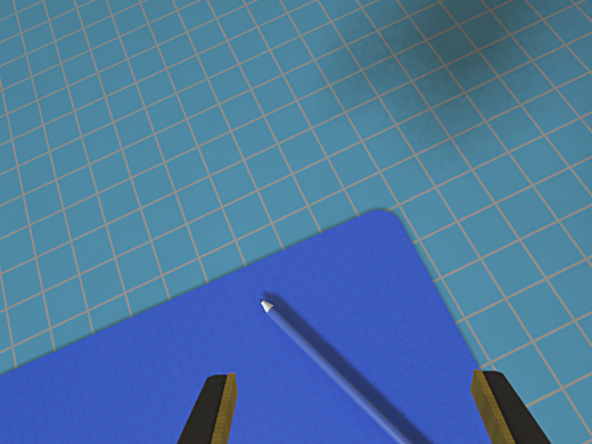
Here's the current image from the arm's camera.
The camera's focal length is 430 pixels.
**Question:** Is the point at (280, 65) in front of the pen @ (351, 388), as seen from the camera?
[A] No [B] Yes
**Answer:** [A]

**Question:** If you stretched a string from the point at (70, 294) straight to the pen @ (351, 388), how long would it be?
[A] 32.5 cm [B] 20.5 cm
**Answer:** [B]

**Question:** Of the point at (402, 301) and the point at (38, 39), which sits deeper in the scene?
[A] the point at (38, 39) [B] the point at (402, 301)
**Answer:** [A]

**Question:** If I'm looking through this camera, how far away is the point at (194, 6)?
[A] 18.4 cm [B] 78.6 cm [C] 38.0 cm
**Answer:** [C]

**Question:** Can you tell how far the point at (501, 317) is from the camera?
[A] 14.6 cm [B] 43.7 cm [C] 25.3 cm [D] 75.6 cm
**Answer:** [C]

**Question:** What's the camera depth reading for the point at (106, 393)?
[A] 27.9 cm [B] 47.5 cm
**Answer:** [A]

